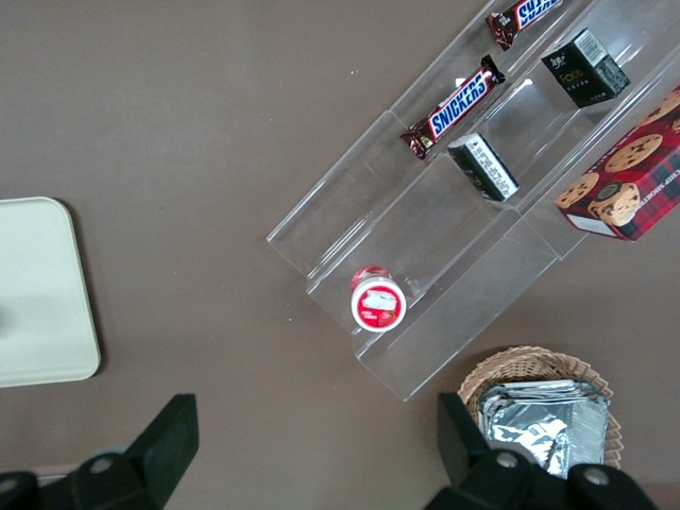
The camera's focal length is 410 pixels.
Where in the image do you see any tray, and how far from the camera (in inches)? 41,286, 22.5in
